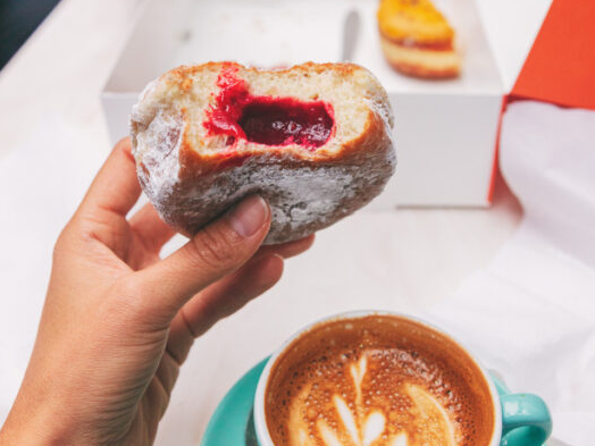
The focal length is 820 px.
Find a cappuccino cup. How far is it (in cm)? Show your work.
Location: (386, 430)
Edges: (256, 419), (539, 445)
Size in pixels = sqrt((539 - 256)**2 + (445 - 419)**2) = 284 px
Actual size ~ 12.3 cm
Depth = focal length * actual size / size in pixels = 820 * 12.3 / 284 = 35.5 cm
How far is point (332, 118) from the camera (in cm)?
34.2
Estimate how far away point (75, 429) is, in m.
0.34
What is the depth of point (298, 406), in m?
0.36
